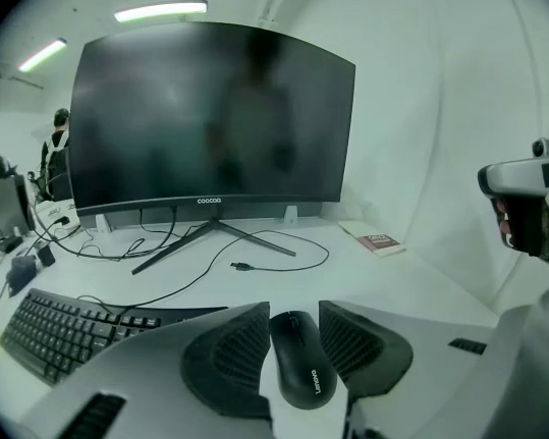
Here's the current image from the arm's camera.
(1) What distance is there between the black mouse near (302, 371) and the point at (350, 187) in centimeters? A rough figure will do. Say it as you would aloud.
Solution: Fifty-eight centimetres
(2) Can you tell me which is farther away, the black mouse near (302, 371) or the point at (350, 187)?
Solution: The point at (350, 187)
(3) Camera-to-point at (243, 233) range in centimeters? A rough figure will do. Say it as you would aloud.
Solution: Thirty-six centimetres
